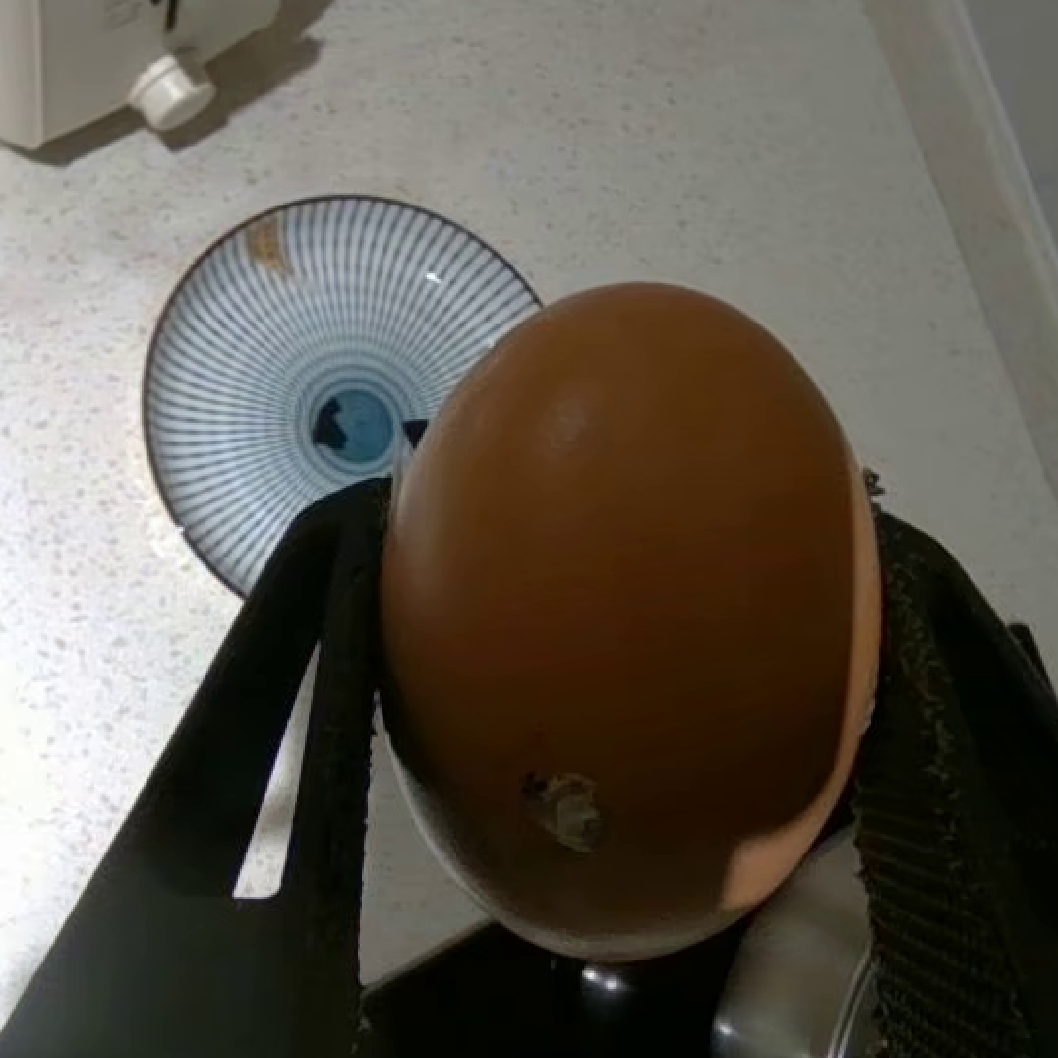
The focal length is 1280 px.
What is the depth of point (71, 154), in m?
0.479
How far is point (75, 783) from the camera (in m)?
0.463
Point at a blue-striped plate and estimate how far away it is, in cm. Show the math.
Pixel: (343, 305)
Endpoints: (163, 497), (441, 219)
Span in the image = sqrt((441 - 163)^2 + (497 - 219)^2) = 393 px
Physical span: about 15.2 cm
Distance from the camera = focal length * physical span / span in the image = 1280 * 15.2 / 393 = 49.5 cm
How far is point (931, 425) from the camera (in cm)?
59.9
